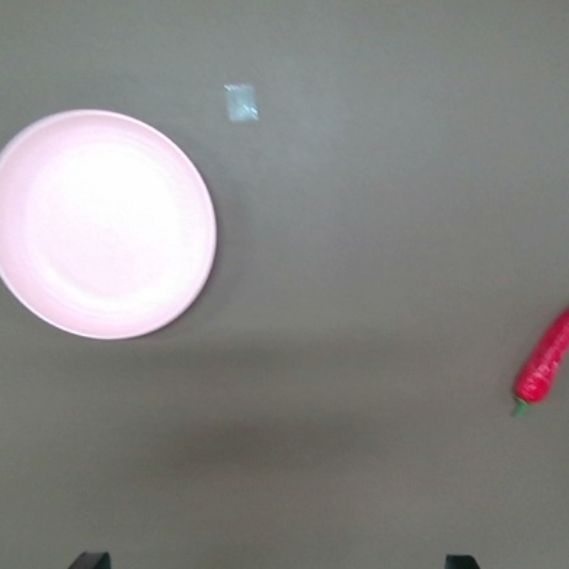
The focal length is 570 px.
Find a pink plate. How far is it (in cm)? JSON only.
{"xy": [99, 224], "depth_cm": 51.2}
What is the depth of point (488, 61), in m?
0.520
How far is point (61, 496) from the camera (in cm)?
57.7
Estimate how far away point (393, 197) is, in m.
0.540
